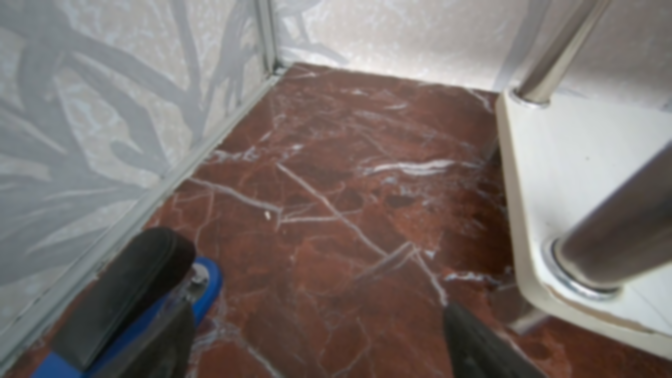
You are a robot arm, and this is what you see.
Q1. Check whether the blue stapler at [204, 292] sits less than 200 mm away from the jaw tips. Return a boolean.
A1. True

